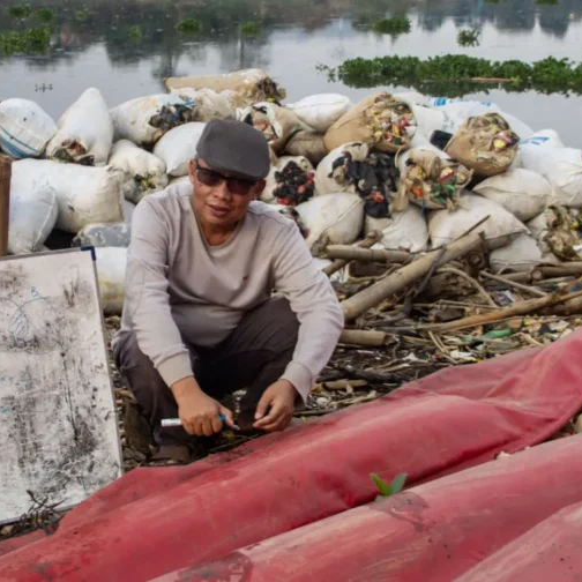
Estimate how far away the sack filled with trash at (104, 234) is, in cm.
406.6
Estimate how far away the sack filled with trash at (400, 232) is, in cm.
445.3
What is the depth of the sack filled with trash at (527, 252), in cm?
445.7
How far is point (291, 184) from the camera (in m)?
4.55
